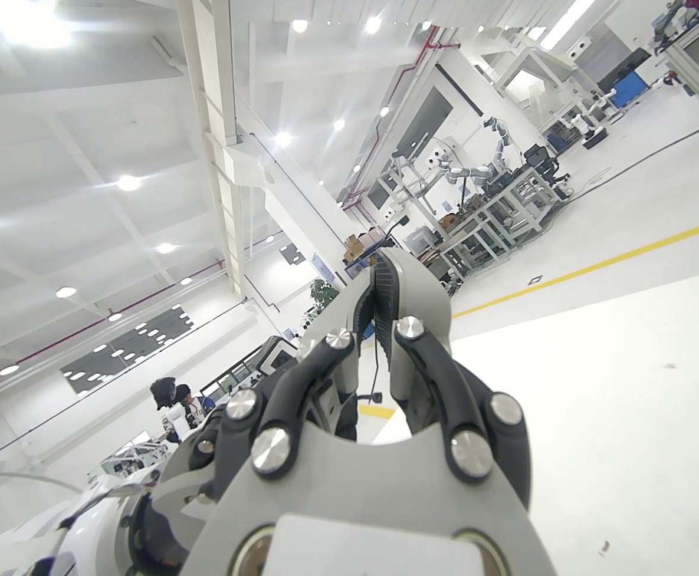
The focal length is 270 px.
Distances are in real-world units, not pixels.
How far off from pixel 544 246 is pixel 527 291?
1.038m

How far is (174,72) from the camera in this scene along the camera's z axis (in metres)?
5.709

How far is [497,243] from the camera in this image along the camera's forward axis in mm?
3729

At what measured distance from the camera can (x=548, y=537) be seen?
249 mm

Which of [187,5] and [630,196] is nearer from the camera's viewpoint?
[630,196]

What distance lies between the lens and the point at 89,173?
656.5 centimetres

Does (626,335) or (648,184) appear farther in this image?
(648,184)

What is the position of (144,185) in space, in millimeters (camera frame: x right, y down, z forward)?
(-5631, -2916, 7680)

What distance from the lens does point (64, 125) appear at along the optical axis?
5.533 metres

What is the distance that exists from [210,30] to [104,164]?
435.9cm

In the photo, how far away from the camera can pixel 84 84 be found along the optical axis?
15.920ft

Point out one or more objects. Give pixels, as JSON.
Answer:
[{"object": "thin black zip tie", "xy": [376, 357]}]

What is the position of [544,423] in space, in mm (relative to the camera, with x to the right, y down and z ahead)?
(259, 177, 339)

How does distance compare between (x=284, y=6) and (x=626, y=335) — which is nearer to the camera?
(x=626, y=335)

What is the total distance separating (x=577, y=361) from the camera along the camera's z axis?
1.223ft

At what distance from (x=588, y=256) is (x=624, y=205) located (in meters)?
0.911

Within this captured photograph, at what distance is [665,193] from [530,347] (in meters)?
2.901

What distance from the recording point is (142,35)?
196.29 inches
